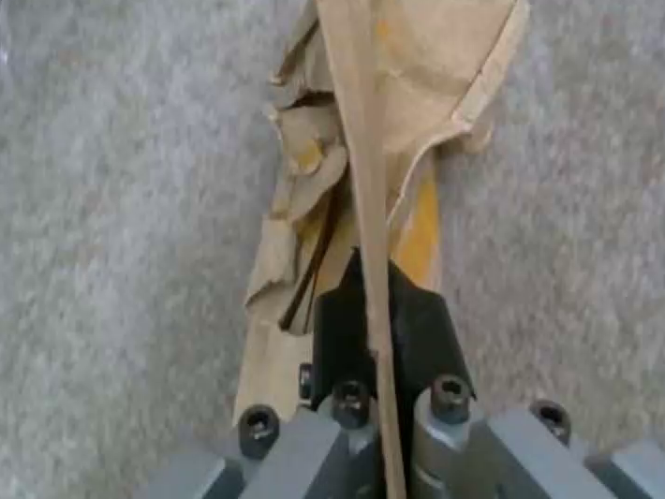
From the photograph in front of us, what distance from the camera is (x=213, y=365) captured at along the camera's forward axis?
0.159 metres

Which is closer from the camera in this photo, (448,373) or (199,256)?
(448,373)

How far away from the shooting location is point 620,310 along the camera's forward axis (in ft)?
0.530

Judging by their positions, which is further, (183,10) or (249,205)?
(183,10)

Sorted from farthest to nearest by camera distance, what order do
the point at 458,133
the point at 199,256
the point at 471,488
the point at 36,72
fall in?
the point at 36,72 → the point at 199,256 → the point at 458,133 → the point at 471,488

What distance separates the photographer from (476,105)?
5.95 inches

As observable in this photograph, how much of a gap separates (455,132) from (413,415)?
79mm

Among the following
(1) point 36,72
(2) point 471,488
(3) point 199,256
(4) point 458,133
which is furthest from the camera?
(1) point 36,72

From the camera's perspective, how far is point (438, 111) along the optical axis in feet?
0.489

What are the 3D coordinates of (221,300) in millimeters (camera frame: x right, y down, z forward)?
(-40, 14, 165)

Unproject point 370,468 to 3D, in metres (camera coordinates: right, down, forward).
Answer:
(0.008, 0.033, 0.090)

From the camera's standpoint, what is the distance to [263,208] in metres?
0.172

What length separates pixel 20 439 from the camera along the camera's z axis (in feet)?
0.511

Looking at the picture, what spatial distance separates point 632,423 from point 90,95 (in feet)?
0.743

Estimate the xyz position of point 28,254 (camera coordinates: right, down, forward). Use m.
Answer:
(-0.117, 0.001, 0.174)

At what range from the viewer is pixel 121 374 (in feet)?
0.526

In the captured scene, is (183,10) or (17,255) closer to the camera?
(17,255)

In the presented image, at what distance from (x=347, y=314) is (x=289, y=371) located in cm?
2.7

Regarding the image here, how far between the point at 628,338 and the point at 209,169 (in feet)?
0.529

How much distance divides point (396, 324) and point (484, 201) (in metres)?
0.079

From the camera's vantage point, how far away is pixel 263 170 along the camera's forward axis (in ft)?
0.580

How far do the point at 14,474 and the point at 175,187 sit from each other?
0.095m

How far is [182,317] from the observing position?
16.5 cm
